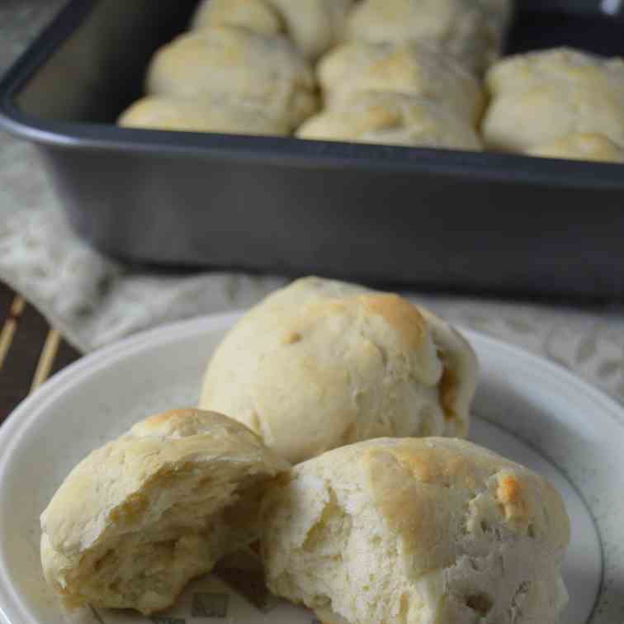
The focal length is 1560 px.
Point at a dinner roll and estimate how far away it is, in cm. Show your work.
Location: (341, 369)
Edge pixels: (207, 369), (475, 371)
Size in pixels = sqrt((475 - 207)^2 + (371 - 369)^2) = 268 px
Physical size: about 7.0 cm
Distance = focal length * physical size / size in pixels = 1560 * 7.0 / 268 = 40.7 cm
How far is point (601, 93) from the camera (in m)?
0.538
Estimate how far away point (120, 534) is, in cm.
36.4
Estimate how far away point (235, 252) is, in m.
0.515
